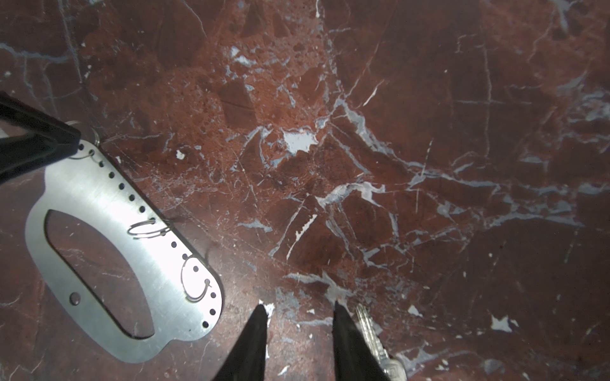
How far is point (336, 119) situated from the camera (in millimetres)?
137

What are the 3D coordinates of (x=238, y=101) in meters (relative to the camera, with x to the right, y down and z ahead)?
(-0.038, -0.055, 0.141)

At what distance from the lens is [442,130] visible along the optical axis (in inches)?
5.23

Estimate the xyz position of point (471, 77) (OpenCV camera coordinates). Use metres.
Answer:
(0.109, -0.067, 0.133)

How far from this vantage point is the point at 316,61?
0.457 feet

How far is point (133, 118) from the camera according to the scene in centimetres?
14.4

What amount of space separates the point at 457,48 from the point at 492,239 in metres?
0.112

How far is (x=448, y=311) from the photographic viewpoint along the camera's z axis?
12.8 cm

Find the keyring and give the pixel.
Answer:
(151,235)

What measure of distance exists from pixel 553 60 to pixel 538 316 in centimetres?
14.4

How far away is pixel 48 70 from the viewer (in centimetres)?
14.9

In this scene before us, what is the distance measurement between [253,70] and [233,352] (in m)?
0.143

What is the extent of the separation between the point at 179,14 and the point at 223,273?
0.165 metres

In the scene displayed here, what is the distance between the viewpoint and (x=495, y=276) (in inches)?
5.01

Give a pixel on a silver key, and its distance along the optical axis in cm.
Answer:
[369, 329], 12.9 cm

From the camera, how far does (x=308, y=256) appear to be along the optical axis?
0.134 metres
